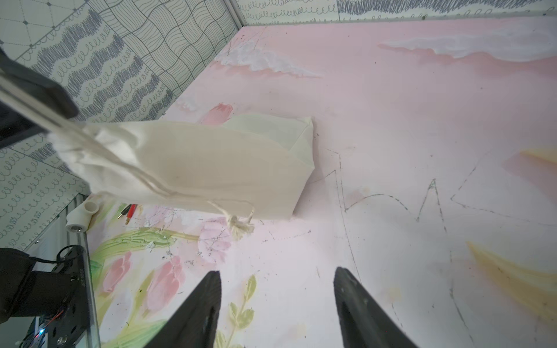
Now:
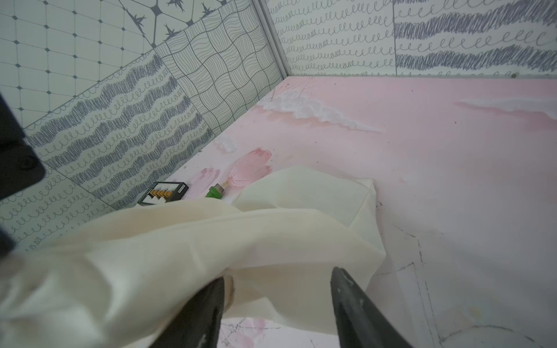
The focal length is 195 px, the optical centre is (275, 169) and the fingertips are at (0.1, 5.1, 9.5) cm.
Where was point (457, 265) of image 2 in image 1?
[361, 165]
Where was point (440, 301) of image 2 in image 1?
[348, 188]
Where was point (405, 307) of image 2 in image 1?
[327, 197]
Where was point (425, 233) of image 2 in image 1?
[345, 149]
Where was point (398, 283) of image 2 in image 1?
[325, 184]
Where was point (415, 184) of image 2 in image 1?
[343, 115]
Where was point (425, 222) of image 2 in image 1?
[345, 142]
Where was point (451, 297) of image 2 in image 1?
[354, 185]
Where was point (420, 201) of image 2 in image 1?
[344, 127]
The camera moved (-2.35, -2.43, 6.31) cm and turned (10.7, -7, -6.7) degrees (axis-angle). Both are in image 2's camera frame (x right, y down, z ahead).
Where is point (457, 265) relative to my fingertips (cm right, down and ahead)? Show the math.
In image 1: (361, 165)
Lens distortion: small
With the camera's turn undone = (361, 165) rotated by (-10.7, 7, 6.7) degrees = (391, 215)
Parallax in x = 391 - 457 = -66 px
Pixels from centre = 391 - 275 = 116 px
Depth = (focal length * move right - pixels from centre * move ahead) / parallax = (195 * (-2.35) - 116 * 6.31) / (-66) = (-458.25 - 731.96) / (-66) = -1190.21 / (-66) = 18.0 cm
Right of the camera ≈ 16.8 cm
Down from the camera ≈ 8.3 cm
Offset = (right, down, depth) - fingertips = (16.8, 8.3, 18.0) - (0.1, 5.1, 9.5) = (16.7, 3.2, 8.5) cm
Is that point where the fingertips would close? no
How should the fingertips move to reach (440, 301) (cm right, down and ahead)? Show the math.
In image 1: (348, 188)
Lens distortion: small
With the camera's turn undone = (348, 188) rotated by (-10.7, 7, 6.7) degrees = (375, 239)
Parallax in x = 375 - 440 = -65 px
Pixels from centre = 375 - 275 = 100 px
Depth = (focal length * move right - pixels from centre * move ahead) / parallax = (195 * (-2.35) - 100 * 6.31) / (-65) = (-458.25 - 631) / (-65) = -1089.25 / (-65) = 16.8 cm
Right of the camera ≈ 14.2 cm
Down from the camera ≈ 10.6 cm
Offset = (right, down, depth) - fingertips = (14.2, 10.6, 16.8) - (0.1, 5.1, 9.5) = (14.1, 5.5, 7.3) cm
Is that point where the fingertips would close? no
